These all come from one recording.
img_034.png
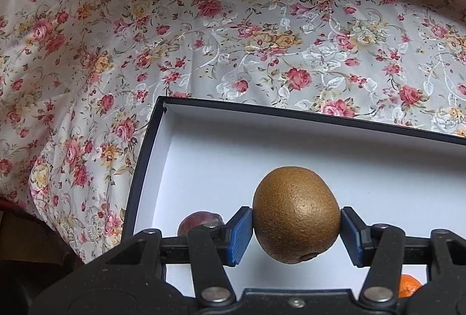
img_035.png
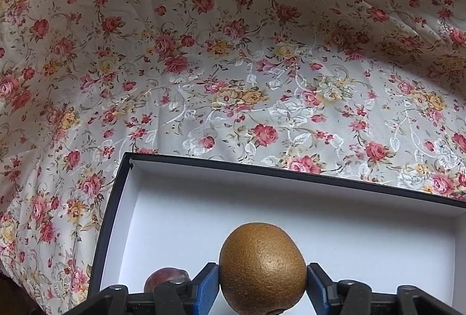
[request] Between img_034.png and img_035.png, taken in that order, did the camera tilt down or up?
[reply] up
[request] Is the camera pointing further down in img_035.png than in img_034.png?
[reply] no
